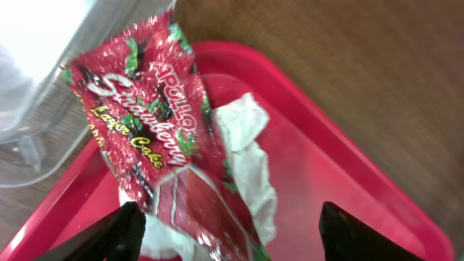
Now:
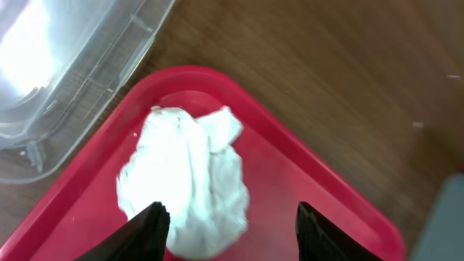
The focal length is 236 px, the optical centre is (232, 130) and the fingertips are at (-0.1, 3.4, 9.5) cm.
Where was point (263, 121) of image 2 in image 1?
[300, 111]
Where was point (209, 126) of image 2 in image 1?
[228, 119]
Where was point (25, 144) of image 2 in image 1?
[17, 139]
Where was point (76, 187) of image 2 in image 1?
[80, 190]
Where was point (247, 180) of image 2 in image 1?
[275, 181]
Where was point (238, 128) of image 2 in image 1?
[264, 120]
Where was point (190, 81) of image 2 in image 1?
[215, 62]
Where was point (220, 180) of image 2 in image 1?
[244, 183]
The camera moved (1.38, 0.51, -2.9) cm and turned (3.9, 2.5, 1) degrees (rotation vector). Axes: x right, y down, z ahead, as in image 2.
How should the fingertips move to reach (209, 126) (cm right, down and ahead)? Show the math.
In image 1: (228, 119)
Lens distortion: small
Corrected for the turn = (228, 119) rotated by (-3.9, -2.5, -1) degrees = (218, 135)
Disparity in x = 218 - 209 = 9 px, too small to triangulate
Estimated depth ~ 16.1 cm
Right of the camera = (x - centre x) * depth / focal length = (209 - 232) * 16.1 / 236 = -1.6 cm
Down from the camera = (y - centre y) * depth / focal length = (126 - 130) * 16.1 / 236 = -0.3 cm
From the fingertips = (right, down, depth) - fingertips = (-1.6, -0.3, 16.1) - (-0.1, 3.4, 9.5) = (-1.5, -3.7, 6.6) cm
Would closing now pinch that exact spot? no
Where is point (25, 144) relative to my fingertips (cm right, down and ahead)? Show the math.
In image 1: (17, 139)
Lens distortion: small
Corrected for the turn = (17, 139) rotated by (-3.9, -2.5, -1) degrees = (-4, 160)
Disparity in x = -4 - 25 = -29 px
Pixels from centre = -4 - 232 = -236 px
Depth = (focal length * move right - pixels from centre * move ahead) / disparity = (236 * 1.38 - (-236) * (-2.9)) / (-29) = (325.68 - 684.4) / (-29) = -358.72 / (-29) = 12.4 cm
Right of the camera ~ -11.1 cm
Down from the camera ~ 0.7 cm
From the fingertips = (right, down, depth) - fingertips = (-11.1, 0.7, 12.4) - (-0.1, 3.4, 9.5) = (-11.0, -2.7, 2.9) cm
Would closing now pinch that exact spot? no
